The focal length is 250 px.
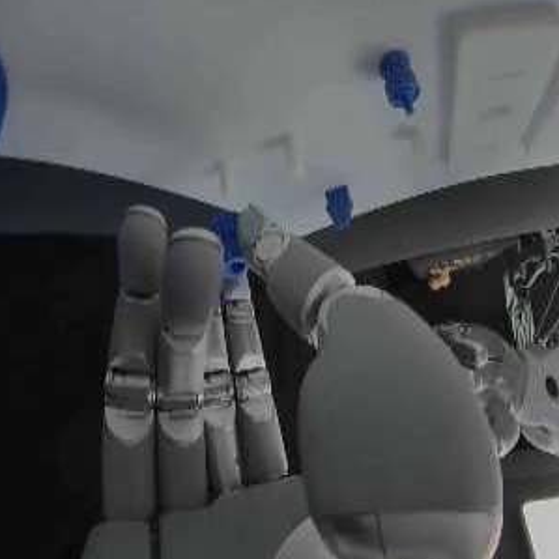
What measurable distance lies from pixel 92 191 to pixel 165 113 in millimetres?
78

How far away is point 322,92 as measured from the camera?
10.6 cm

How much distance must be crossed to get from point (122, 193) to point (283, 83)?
118 millimetres

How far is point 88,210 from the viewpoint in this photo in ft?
0.491

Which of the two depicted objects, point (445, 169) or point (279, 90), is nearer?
point (279, 90)

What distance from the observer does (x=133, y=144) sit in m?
0.109

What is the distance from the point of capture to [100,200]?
146 millimetres

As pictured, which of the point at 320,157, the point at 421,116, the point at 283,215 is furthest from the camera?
the point at 283,215

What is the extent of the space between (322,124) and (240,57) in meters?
0.057

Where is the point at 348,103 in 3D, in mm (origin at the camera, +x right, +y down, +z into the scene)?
(33, -71, 113)

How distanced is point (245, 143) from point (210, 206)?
0.076 meters

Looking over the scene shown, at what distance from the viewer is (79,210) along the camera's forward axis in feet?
0.475

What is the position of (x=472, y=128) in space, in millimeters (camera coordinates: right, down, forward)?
(112, -77, 116)

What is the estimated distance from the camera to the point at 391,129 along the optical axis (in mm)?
133

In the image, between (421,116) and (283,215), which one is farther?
(283,215)

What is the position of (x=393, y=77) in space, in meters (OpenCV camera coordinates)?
(0.044, -0.067, 0.085)

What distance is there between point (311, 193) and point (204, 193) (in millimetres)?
83

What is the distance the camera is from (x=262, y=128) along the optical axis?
12.3cm

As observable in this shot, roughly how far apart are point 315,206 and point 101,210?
17.3cm

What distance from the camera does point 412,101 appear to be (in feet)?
0.288

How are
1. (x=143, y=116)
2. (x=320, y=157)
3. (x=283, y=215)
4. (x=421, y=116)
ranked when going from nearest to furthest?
(x=143, y=116) < (x=421, y=116) < (x=320, y=157) < (x=283, y=215)

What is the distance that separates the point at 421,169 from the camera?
0.174m

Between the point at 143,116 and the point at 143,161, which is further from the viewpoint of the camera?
the point at 143,161
